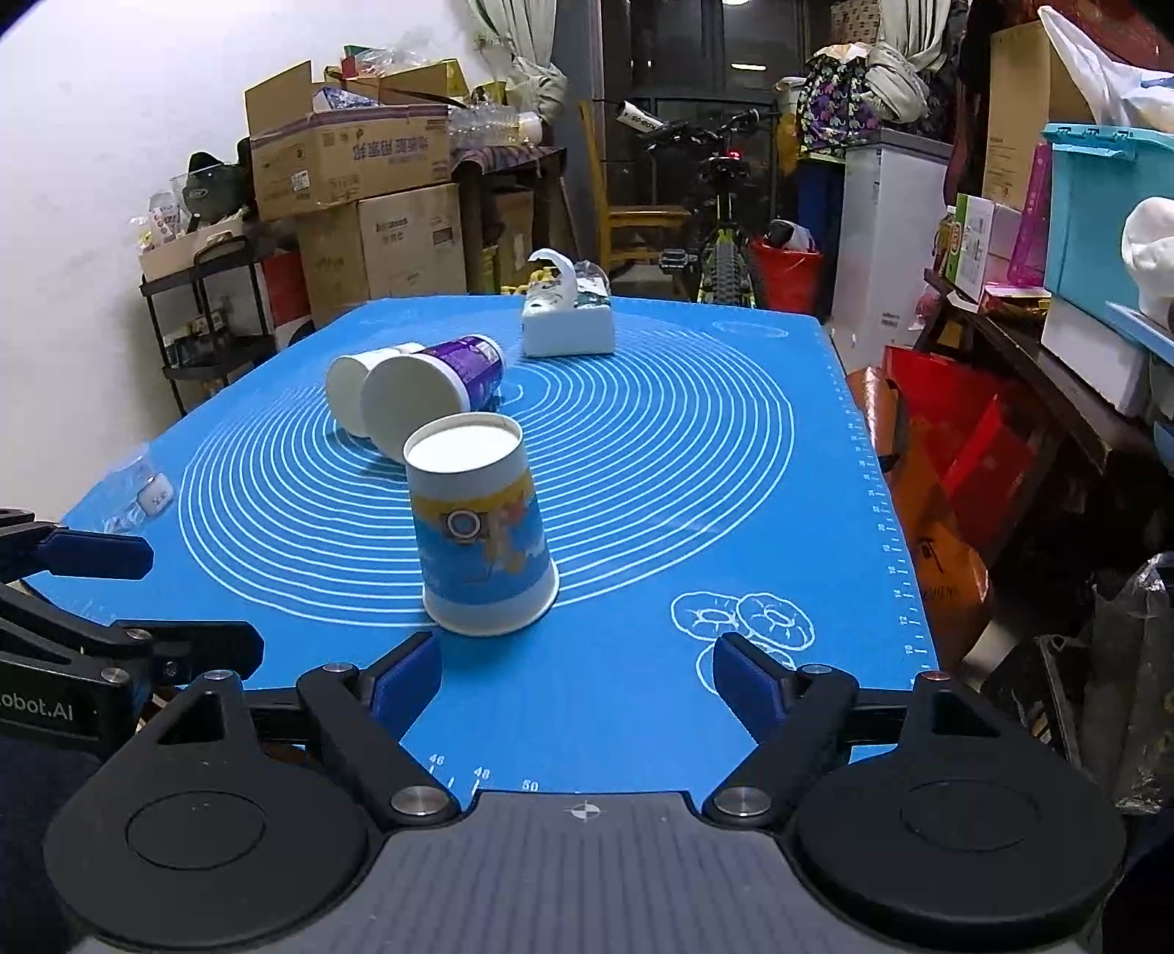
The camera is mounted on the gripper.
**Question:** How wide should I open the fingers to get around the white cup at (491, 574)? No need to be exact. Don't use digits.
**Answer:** Five centimetres.

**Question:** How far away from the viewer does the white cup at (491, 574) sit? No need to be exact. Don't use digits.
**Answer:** Twenty-three centimetres.

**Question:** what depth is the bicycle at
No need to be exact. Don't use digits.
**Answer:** Eighty-nine centimetres.

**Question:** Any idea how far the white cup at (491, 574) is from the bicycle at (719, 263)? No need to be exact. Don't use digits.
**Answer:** Eighty-six centimetres.

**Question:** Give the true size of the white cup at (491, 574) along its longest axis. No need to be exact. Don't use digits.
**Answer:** Ten centimetres.

